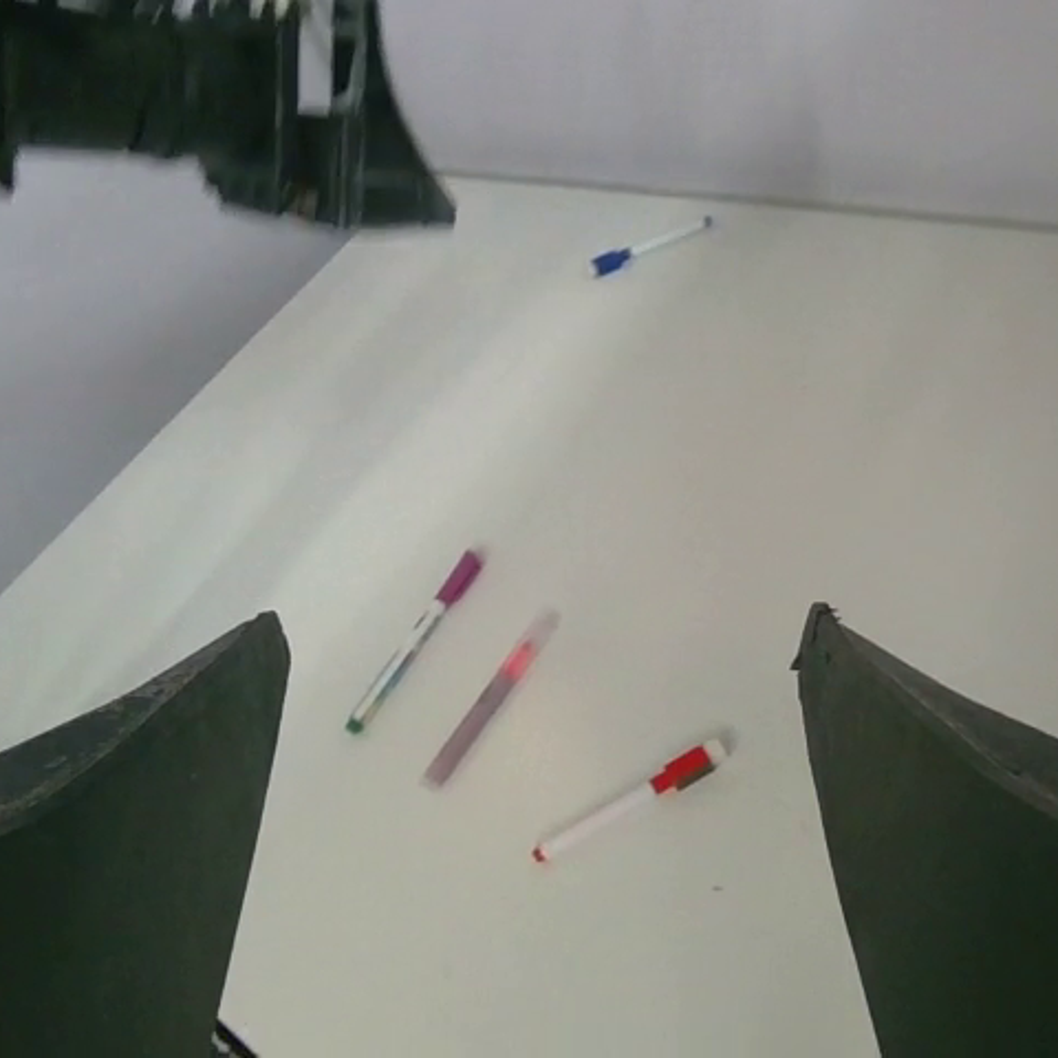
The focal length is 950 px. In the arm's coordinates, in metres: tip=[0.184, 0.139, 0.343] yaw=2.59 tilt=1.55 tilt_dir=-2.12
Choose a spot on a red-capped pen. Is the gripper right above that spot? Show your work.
Red-capped pen: at (631, 801)
Spot straight below the gripper: (803, 1034)
Error right in the picture ≈ -0.072 m
Error up in the picture ≈ 0.117 m
Picture right, in the arm's axes = (cos(yaw), sin(yaw)) = (cos(2.59), sin(2.59)) = (-0.852, 0.524)
Picture up, in the arm's axes = (-sin(yaw), cos(yaw)) = (-0.524, -0.852)
Move = error right * picture right + error up * picture up = -0.072 * (-0.852, 0.524) + 0.117 * (-0.524, -0.852) = (0.000, -0.137) m
New position = tip + move = (0.184, 0.139) + (0.000, -0.137) = (0.184, 0.002) m
Length of the move = sqrt(0.000^2 + (-0.137)^2) = 0.137 m
Lined up (within 0.02 m)? 0.137 >= 0.02, so no
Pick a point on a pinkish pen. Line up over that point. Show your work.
Pinkish pen: at (492, 697)
Spot straight below the gripper: (803, 1034)
Error right in the picture ≈ -0.153 m
Error up in the picture ≈ 0.192 m
Picture right, in the arm's axes = (cos(yaw), sin(yaw)) = (cos(2.59), sin(2.59)) = (-0.852, 0.524)
Picture up, in the arm's axes = (-sin(yaw), cos(yaw)) = (-0.524, -0.852)
Move = error right * picture right + error up * picture up = -0.153 * (-0.852, 0.524) + 0.192 * (-0.524, -0.852) = (0.030, -0.244) m
New position = tip + move = (0.184, 0.139) + (0.030, -0.244) = (0.214, -0.105) m
Length of the move = sqrt(0.030^2 + (-0.244)^2) = 0.246 m
Lined up before moving (within 0.02 m)? 0.246 >= 0.02, so no
